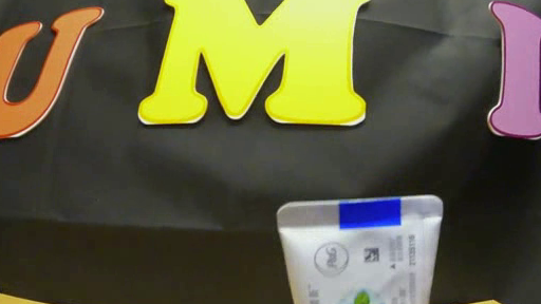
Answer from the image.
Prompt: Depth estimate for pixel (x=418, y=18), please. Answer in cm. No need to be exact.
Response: The camera is 53 cm from pixel (x=418, y=18).

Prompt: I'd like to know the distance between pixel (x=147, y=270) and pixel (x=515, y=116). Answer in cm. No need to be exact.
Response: Just about 68 cm.

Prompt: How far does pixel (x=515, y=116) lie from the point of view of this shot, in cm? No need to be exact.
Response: Its depth is about 49 cm.

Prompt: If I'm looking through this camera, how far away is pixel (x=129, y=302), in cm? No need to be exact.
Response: It's roughly 45 cm from the lens.

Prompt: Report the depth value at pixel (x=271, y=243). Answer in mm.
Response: About 470 mm.

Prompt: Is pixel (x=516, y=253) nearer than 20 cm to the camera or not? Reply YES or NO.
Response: NO

